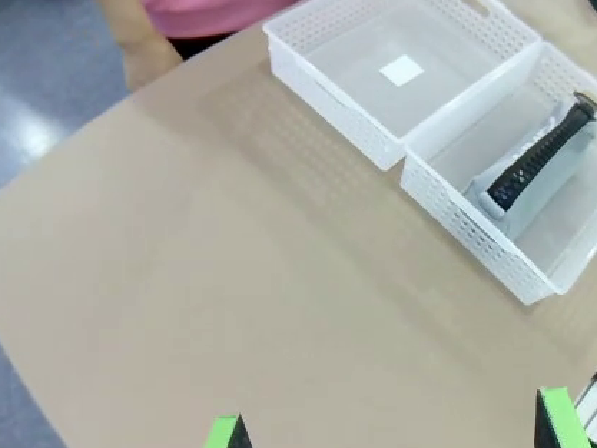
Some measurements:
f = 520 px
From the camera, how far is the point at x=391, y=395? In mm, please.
Approximately 462 millimetres
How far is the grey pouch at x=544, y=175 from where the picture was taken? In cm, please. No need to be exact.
Approximately 51 centimetres
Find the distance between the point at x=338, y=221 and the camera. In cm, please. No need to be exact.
Approximately 54 centimetres
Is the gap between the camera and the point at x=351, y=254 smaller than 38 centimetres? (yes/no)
No
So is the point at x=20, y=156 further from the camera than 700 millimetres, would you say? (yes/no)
Yes
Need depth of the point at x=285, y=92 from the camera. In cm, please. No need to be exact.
Approximately 61 centimetres
